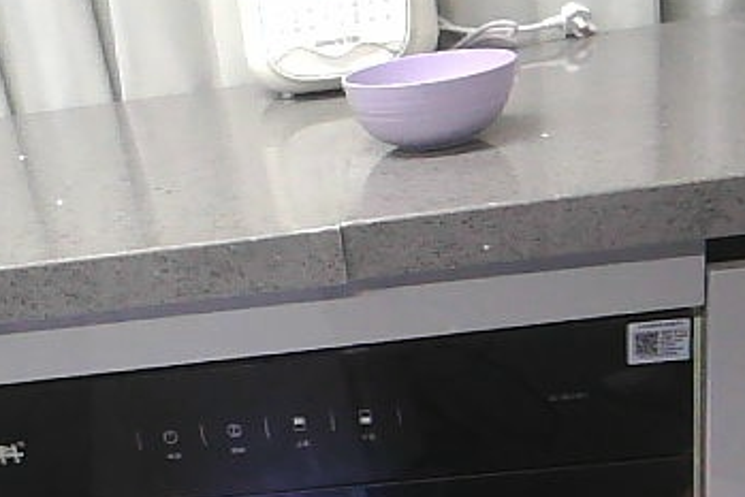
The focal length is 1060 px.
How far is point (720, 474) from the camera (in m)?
0.734
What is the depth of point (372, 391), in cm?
74.0
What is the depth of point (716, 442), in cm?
72.5
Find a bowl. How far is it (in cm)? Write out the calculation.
Location: (421, 101)
Opposite edges: (354, 110), (508, 92)
Apparent size = √((508 - 354)² + (110 - 92)²) = 155 px
Real size ≈ 11.5 cm
Depth = focal length · real size / apparent size = 1060 · 11.5 / 155 = 78.6 cm
